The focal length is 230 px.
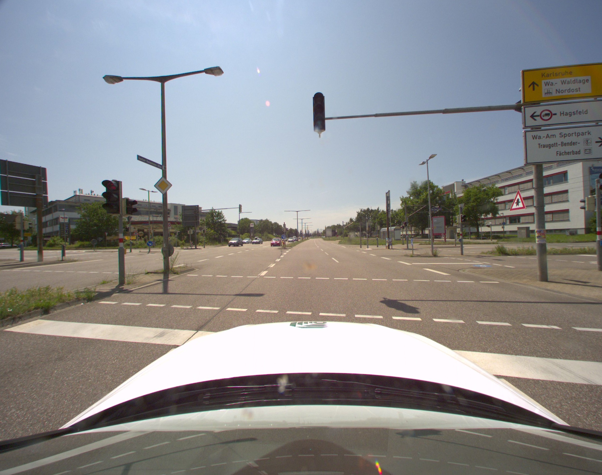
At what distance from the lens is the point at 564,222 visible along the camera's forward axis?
3784 cm

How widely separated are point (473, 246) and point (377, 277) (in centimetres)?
2264

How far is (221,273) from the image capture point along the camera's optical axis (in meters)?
9.97

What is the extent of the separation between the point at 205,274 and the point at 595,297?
12.0 meters

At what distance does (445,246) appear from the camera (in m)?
25.0

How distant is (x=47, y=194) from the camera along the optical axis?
1655 centimetres

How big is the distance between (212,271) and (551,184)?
56.8 meters

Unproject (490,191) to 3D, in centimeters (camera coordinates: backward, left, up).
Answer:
(-4039, -3323, 788)

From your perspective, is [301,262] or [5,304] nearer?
[5,304]

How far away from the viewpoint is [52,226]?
70611 millimetres

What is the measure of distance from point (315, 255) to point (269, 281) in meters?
11.5

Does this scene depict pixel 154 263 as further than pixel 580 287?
Yes

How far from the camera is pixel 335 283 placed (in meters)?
7.39

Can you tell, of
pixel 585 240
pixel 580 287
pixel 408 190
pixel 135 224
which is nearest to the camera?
pixel 580 287

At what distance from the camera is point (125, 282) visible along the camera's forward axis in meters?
7.78

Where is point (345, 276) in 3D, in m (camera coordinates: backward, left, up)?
(-8.48, -1.50, -1.51)

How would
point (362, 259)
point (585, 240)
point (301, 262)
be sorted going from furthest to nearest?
point (585, 240), point (362, 259), point (301, 262)

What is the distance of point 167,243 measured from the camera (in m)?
47.2

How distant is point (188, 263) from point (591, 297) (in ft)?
53.9

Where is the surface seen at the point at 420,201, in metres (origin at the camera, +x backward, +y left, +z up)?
(-57.15, -29.38, 8.59)

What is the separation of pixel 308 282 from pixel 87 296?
5945 mm

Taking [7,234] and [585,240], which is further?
[7,234]

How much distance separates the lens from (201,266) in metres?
12.3
